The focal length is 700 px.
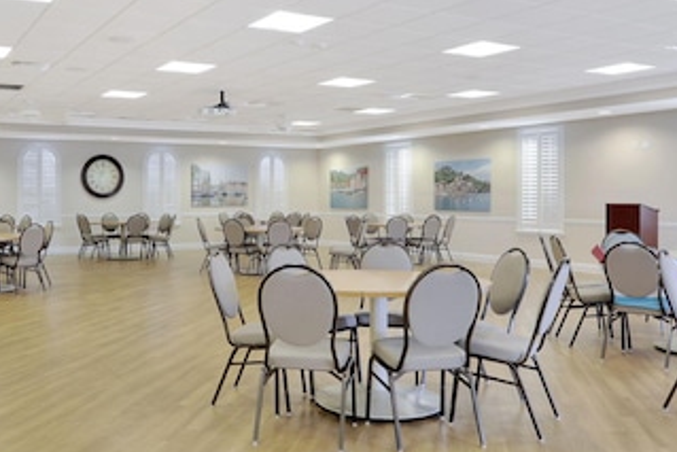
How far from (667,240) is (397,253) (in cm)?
786

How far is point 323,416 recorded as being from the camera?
14.1 ft

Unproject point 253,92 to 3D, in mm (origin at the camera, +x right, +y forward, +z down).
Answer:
(-1359, 10778, -2101)

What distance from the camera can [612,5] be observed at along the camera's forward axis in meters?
6.49

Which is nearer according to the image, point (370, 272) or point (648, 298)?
point (370, 272)

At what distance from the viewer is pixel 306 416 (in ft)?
14.0

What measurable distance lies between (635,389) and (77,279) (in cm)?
826

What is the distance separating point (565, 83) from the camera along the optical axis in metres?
10.9

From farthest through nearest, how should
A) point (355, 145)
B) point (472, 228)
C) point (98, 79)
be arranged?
point (355, 145)
point (472, 228)
point (98, 79)

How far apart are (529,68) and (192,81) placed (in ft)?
14.8

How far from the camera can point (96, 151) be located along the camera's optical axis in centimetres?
1571

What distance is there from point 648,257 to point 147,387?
3.88 m

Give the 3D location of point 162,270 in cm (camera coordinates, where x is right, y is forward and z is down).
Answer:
(-319, 1222, 80)

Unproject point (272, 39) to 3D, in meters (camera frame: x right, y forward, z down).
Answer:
(-0.71, 7.20, -1.95)

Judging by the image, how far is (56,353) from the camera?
18.6 feet

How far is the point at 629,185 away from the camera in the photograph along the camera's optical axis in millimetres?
12436

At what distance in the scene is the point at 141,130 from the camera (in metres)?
15.1

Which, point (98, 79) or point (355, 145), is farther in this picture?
point (355, 145)

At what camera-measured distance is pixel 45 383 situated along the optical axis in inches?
187

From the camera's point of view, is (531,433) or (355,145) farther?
(355,145)

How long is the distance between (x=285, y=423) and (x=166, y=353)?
6.69ft

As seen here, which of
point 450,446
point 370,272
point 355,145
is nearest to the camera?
point 450,446

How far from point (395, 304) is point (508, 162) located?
29.6 feet
